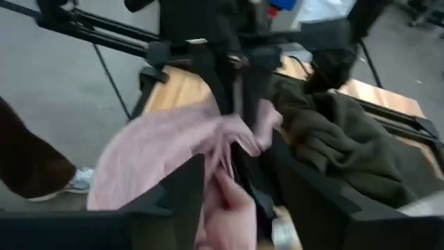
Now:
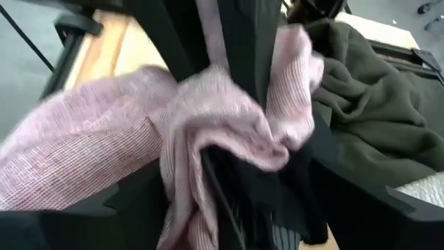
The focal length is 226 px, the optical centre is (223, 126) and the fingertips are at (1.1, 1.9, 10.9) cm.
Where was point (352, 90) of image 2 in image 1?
[344, 146]
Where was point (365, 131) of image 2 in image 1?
[354, 179]
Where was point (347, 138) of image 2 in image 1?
[338, 182]
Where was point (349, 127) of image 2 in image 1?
[341, 174]
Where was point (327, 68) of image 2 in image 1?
[325, 127]
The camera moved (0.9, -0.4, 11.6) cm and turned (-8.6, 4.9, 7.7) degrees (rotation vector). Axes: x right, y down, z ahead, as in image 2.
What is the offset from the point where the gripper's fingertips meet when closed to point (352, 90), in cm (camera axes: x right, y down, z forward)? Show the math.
Same point in image 1: (344, 146)
Lens distortion: small
Without the rotation = (344, 146) rotated by (8.6, -4.9, -7.7) degrees = (320, 97)
Shift in x = 320 - 352 = -32 px
Pixels from centre = 320 - 223 = 97 px
Depth = (focal length × move right - pixels from centre × move ahead) / shift = (226 × 0.9 - 97 × 11.6) / (-32) = (203.4 - 1125.2) / (-32) = -921.8 / (-32) = 28.8 cm
Right of the camera ≈ 16.7 cm
Down from the camera ≈ -4.7 cm
From the fingertips = (right, down, depth) - fingertips = (16.7, -4.7, 28.8) - (1.1, 1.9, 10.9) = (15.6, -6.6, 17.9) cm
Between the fingers? no
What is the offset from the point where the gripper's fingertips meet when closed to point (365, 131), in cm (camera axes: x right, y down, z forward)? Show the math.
Same point in image 1: (354, 179)
Lens distortion: small
Without the rotation = (354, 179) rotated by (8.6, -4.9, -7.7) degrees = (331, 127)
Shift in x = 331 - 365 = -34 px
Pixels from centre = 331 - 223 = 108 px
Depth = (focal length × move right - pixels from centre × move ahead) / shift = (226 × 0.9 - 108 × 11.6) / (-34) = (203.4 - 1252.8) / (-34) = -1049.4 / (-34) = 30.9 cm
Right of the camera ≈ 19.7 cm
Down from the camera ≈ 0.7 cm
From the fingertips = (right, down, depth) - fingertips = (19.7, 0.7, 30.9) - (1.1, 1.9, 10.9) = (18.6, -1.2, 20.0) cm
Between the fingers? no
